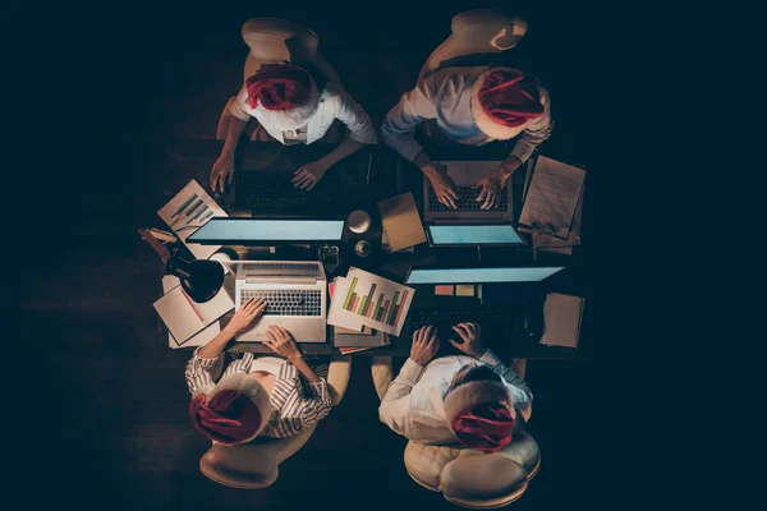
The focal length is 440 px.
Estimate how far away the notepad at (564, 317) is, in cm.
228.5
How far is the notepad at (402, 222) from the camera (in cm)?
223.0
